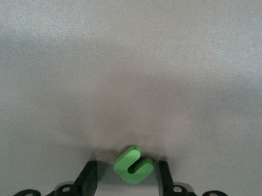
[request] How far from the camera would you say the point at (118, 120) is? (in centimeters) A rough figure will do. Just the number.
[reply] 15
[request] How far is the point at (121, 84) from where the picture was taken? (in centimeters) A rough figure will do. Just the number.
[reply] 14
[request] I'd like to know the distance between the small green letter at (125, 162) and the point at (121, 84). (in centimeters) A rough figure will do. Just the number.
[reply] 6
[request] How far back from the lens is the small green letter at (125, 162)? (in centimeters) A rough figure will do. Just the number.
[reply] 14
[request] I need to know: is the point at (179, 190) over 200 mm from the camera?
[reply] no
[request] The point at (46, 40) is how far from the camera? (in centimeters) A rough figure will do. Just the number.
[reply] 14
